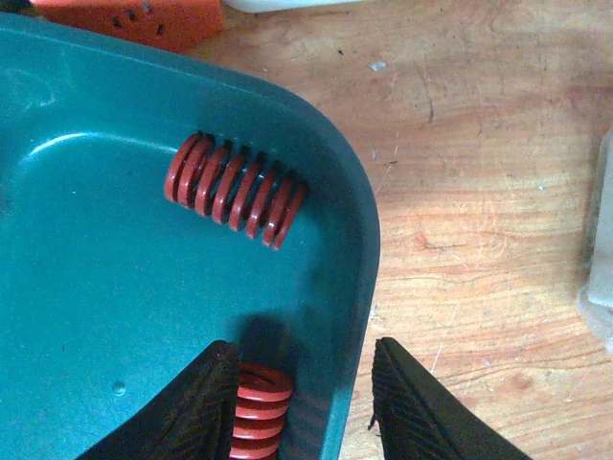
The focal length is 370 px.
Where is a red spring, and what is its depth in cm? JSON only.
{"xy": [214, 182], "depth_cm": 14.3}
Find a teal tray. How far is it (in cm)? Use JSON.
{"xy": [120, 283], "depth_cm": 16.2}
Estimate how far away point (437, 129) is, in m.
0.181
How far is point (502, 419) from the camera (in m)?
0.177
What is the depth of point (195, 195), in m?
0.145
